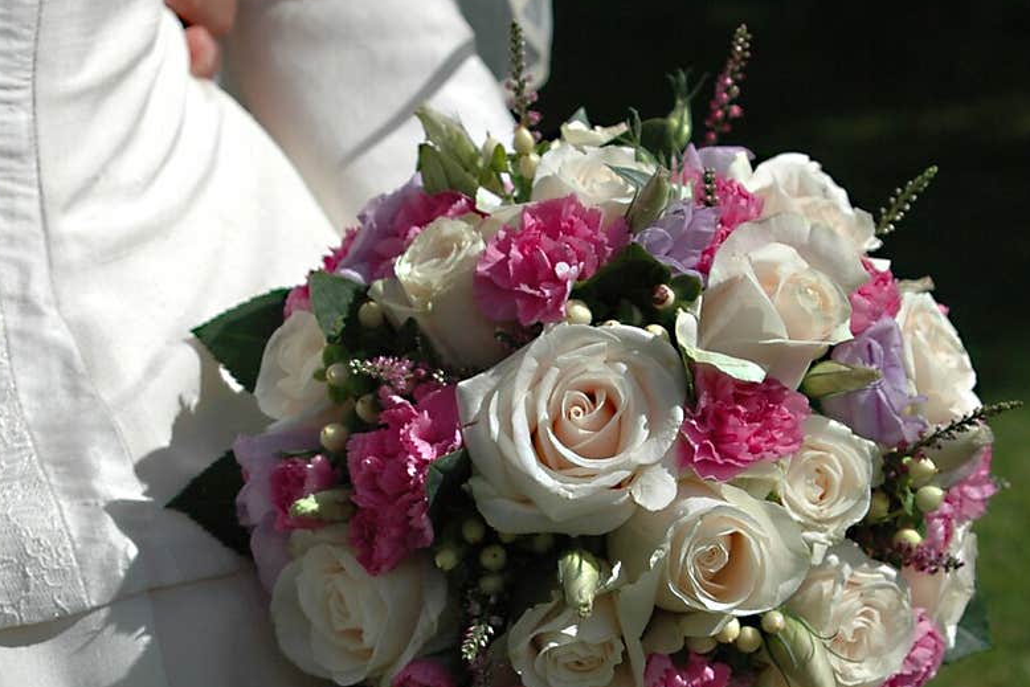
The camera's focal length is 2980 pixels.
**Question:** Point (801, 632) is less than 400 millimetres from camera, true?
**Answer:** no

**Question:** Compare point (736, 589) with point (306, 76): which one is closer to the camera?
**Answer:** point (736, 589)

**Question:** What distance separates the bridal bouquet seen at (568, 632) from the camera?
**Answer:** about 841 millimetres

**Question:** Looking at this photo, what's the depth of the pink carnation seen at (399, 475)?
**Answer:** about 852 millimetres

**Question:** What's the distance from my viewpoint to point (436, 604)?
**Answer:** about 860 millimetres

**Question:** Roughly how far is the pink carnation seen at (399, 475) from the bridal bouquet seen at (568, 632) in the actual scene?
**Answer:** about 67 millimetres

